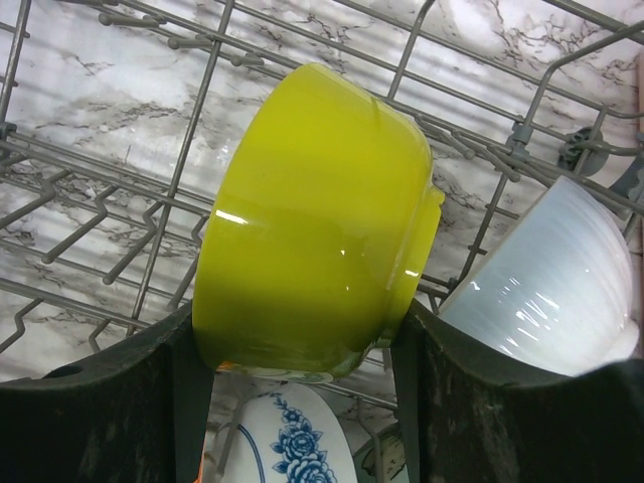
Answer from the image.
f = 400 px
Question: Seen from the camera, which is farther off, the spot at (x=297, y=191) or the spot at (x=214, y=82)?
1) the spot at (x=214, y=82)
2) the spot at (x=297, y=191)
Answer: 1

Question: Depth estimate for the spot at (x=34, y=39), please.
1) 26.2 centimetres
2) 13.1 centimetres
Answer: 1

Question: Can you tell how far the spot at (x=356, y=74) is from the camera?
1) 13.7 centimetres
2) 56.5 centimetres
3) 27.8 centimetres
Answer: 3

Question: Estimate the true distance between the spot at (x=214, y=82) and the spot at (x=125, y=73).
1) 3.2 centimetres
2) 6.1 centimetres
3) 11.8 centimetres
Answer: 2

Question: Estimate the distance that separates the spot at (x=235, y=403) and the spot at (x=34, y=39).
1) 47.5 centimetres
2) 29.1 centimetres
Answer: 2

